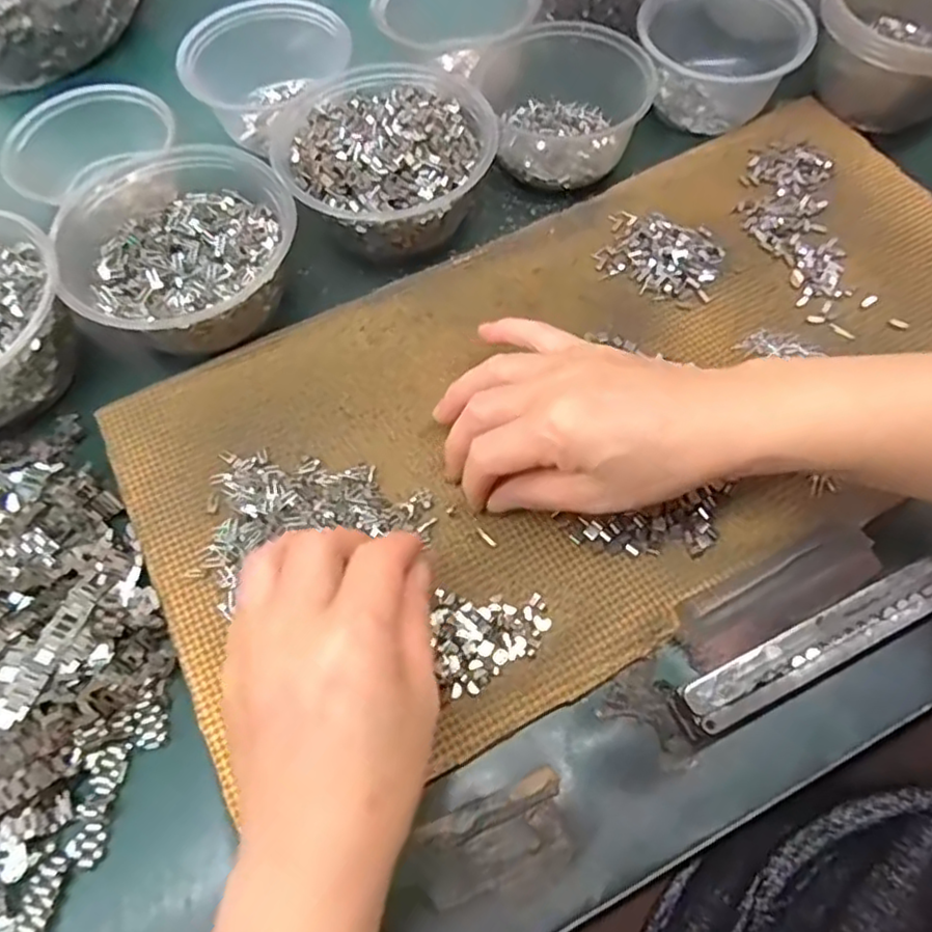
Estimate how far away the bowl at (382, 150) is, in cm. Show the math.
Endpoints: (269, 153), (496, 153)
True size ≈ 14.7 cm
Size in the image = 496 − 269 = 227 px
Focal length ≈ 680 px
Depth = focal length × true size ÷ size in the image = 680 × 14.7 ÷ 227 = 44.0 cm
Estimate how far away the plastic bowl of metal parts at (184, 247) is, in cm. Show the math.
Endpoints: (50, 239), (294, 239)
True size ≈ 14.6 cm
Size in the image = 294 − 50 = 244 px
Depth = focal length × true size ÷ size in the image = 680 × 14.6 ÷ 244 = 40.7 cm
